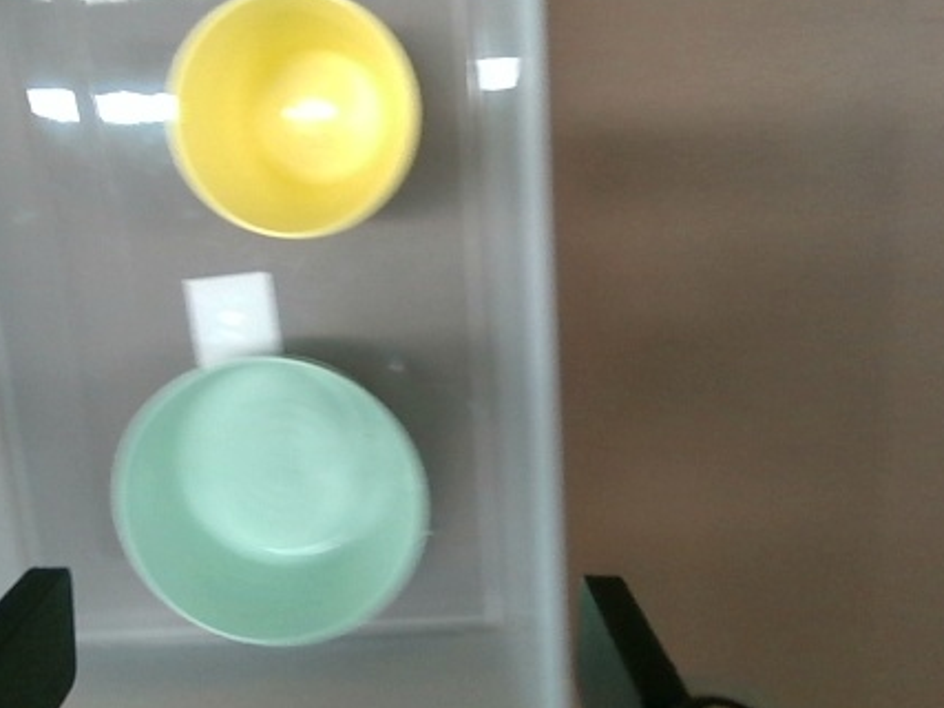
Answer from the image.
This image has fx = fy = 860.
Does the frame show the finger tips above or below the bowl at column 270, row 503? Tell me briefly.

In the frame, the finger tips are below the bowl at column 270, row 503.

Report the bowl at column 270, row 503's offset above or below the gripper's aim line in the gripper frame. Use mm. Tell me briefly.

The gripper should go 48 mm down.

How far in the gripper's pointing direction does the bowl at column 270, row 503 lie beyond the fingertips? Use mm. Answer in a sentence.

The fingertips would come level with the bowl after a forward move of 216 mm.

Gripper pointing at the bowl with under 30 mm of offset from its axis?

no

